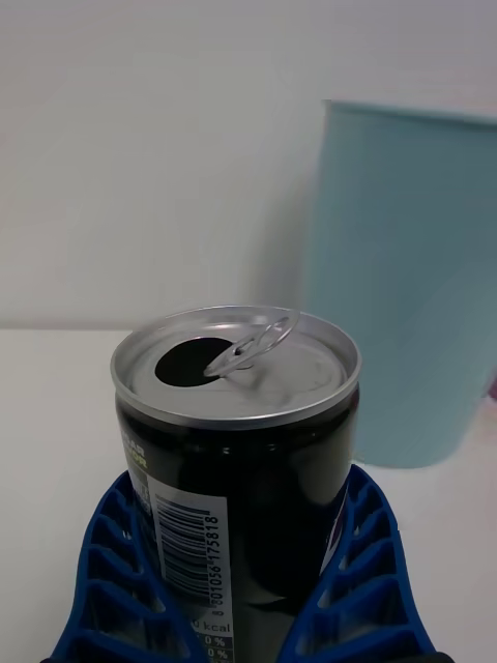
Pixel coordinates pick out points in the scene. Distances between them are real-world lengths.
spatial distance the spot at (226,243) to the spot at (402,233): 8.1 inches.
the spot at (55,527)-to-spot at (213,114) depth gap: 3.6 inches.
nearer to lens (the spot at (402,233) / the spot at (391,39)): The spot at (402,233).
